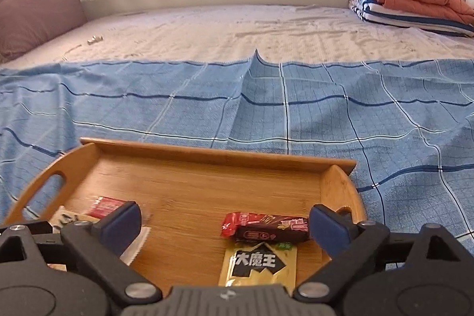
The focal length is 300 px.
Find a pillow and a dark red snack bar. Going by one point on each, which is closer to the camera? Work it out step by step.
Pillow: at (30, 8), depth ≈ 114.5 cm
Dark red snack bar: at (266, 225), depth ≈ 25.6 cm
Compare the depths: 25.6 < 114.5
Closer: dark red snack bar
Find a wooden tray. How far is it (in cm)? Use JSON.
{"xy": [216, 155], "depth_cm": 36.2}
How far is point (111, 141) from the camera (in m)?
0.392
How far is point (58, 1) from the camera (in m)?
1.315
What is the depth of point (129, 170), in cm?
36.5
